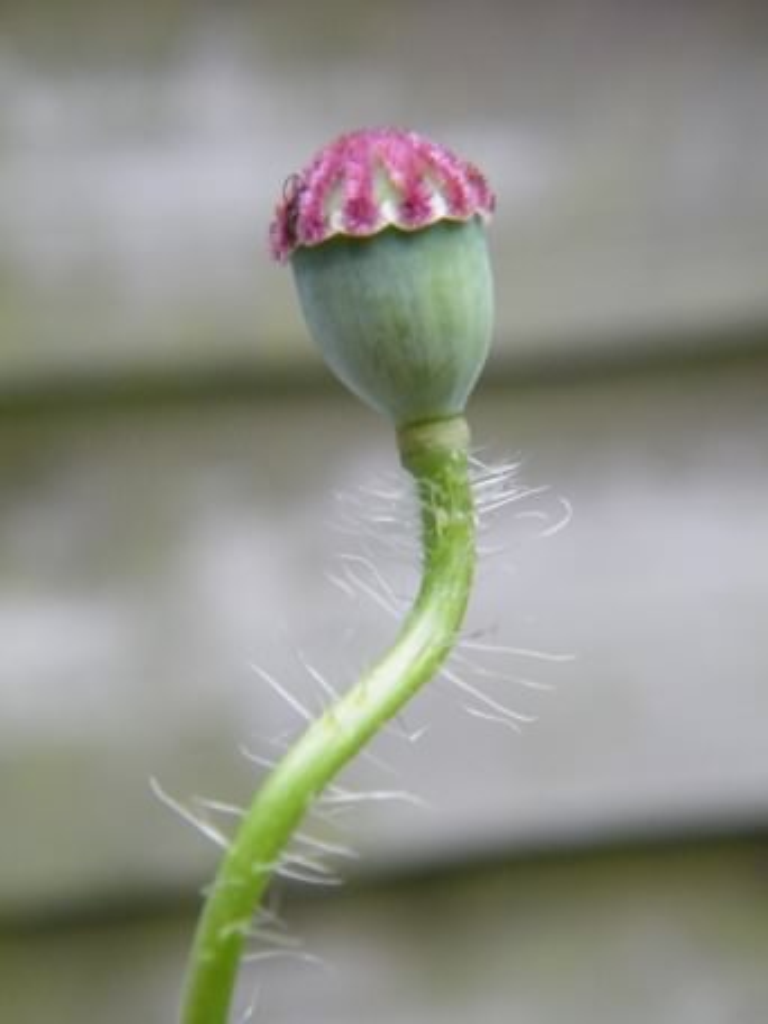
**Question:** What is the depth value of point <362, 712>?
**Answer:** 0.141 meters

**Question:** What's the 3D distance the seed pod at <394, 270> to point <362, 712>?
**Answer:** 0.025 meters

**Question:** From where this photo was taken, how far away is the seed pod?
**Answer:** 0.145 meters

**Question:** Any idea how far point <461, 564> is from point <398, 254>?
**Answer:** 0.018 meters

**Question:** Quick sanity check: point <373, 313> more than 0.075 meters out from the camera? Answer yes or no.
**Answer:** Yes

